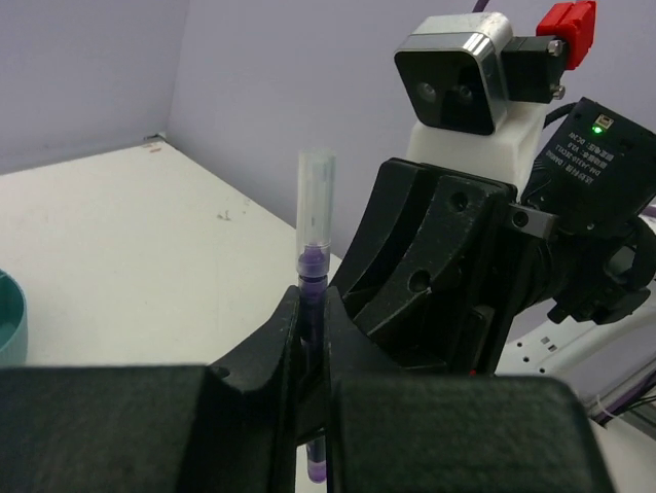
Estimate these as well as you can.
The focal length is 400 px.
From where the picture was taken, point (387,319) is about 14.5 cm away.
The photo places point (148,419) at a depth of 3.4 cm.
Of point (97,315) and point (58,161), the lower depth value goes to point (97,315).
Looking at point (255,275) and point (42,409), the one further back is point (255,275).
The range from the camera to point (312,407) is 14.0 cm.
